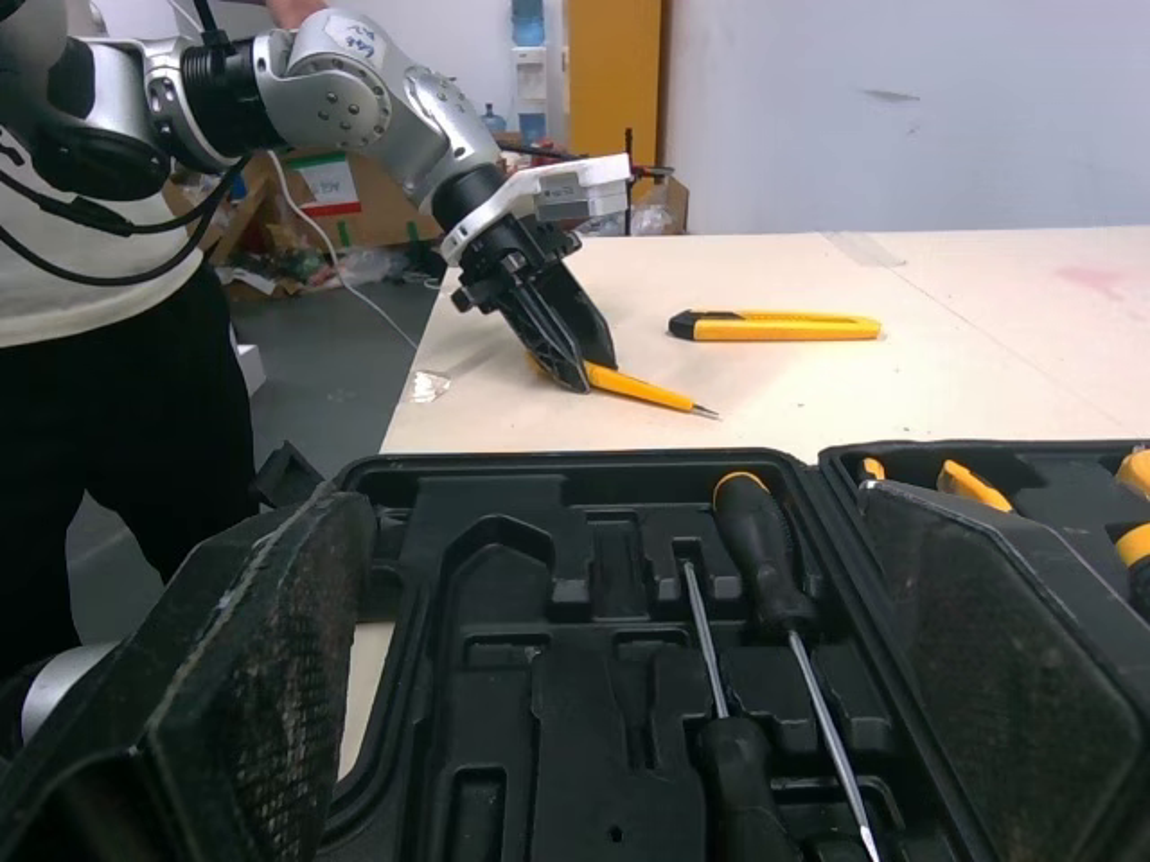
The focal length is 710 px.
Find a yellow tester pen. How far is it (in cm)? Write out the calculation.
Location: (689, 324)
Edges: (669, 325), (879, 325)
Size in pixels = 879 - 669 = 210 px
Physical size ≈ 14.6 cm
Distance from the camera = focal length · physical size / size in pixels = 710 · 14.6 / 210 = 49.4 cm
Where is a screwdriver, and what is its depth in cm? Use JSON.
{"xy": [748, 516], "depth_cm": 26.4}
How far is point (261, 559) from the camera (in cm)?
7.0
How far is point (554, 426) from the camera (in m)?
0.383
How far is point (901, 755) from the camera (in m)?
0.186
